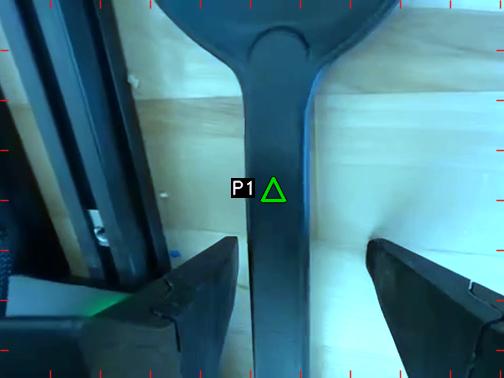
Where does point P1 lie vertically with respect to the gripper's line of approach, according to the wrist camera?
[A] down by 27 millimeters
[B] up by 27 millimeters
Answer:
B
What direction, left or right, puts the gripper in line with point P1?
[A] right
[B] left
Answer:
B
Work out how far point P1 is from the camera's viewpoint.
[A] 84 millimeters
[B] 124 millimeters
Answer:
A
